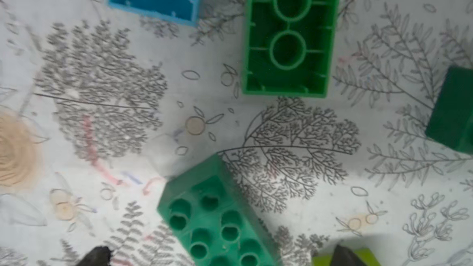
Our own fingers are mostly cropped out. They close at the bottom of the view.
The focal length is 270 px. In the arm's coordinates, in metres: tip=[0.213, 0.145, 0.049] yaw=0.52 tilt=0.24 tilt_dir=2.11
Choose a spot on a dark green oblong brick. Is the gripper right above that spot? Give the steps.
Dark green oblong brick: pixel (220, 234)
Where the gripper would land: (221, 217)
Offset right in the picture ≈ -0.001 m
Offset up in the picture ≈ -0.005 m
Picture right, in the arm's axes = (cos(yaw), sin(yaw)) = (cos(0.52), sin(0.52)) = (0.868, 0.497)
Picture up, in the arm's axes = (-sin(yaw), cos(yaw)) = (-0.497, 0.868)
Move = offset right · picture right + offset up · picture up = -0.001 · (0.868, 0.497) + (-0.005) · (-0.497, 0.868) = (0.002, -0.005) m
Goal = tip + move = (0.213, 0.145) + (0.002, -0.005) = (0.215, 0.140) m
Length of the move = √(0.002² + (-0.005)²) = 0.005 m
Lined up (within 0.02 m)? 0.005 < 0.02, so yes
